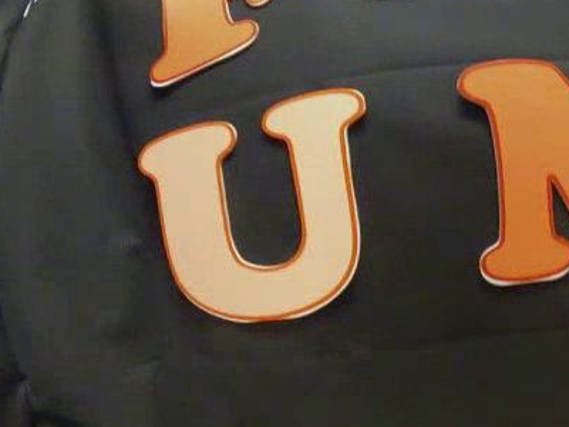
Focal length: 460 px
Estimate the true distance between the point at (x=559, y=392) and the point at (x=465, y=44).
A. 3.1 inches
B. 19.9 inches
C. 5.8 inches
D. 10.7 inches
B.
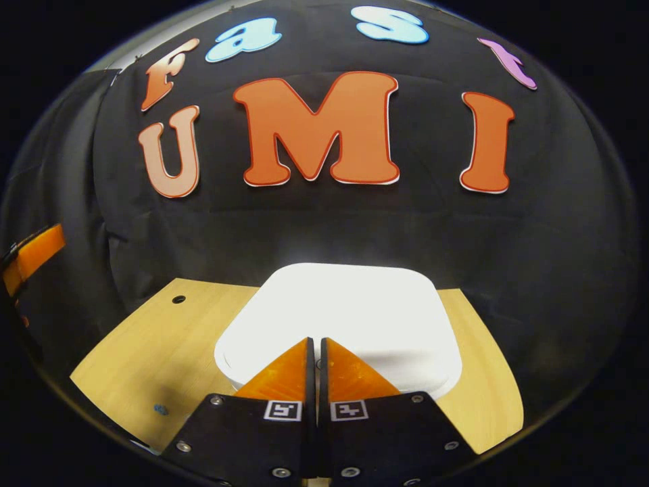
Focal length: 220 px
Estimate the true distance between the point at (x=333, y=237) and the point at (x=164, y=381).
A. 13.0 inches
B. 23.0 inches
B.
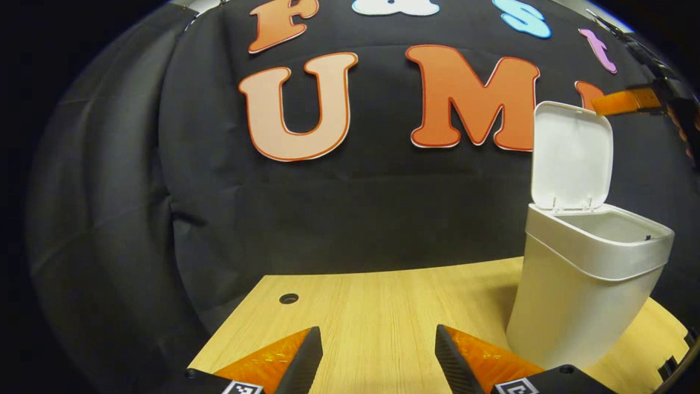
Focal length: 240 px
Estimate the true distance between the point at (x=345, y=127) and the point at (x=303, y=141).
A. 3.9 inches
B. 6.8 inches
A.
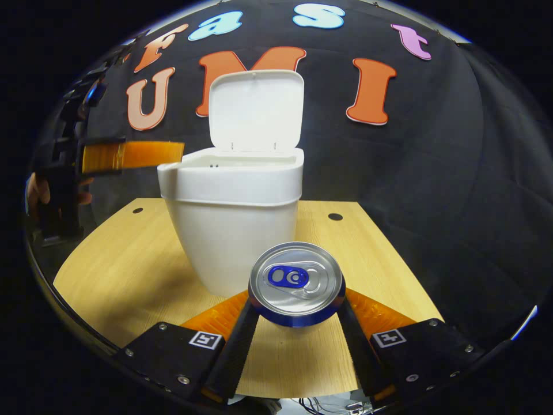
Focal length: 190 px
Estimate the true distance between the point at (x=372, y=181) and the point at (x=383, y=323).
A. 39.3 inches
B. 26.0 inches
B.
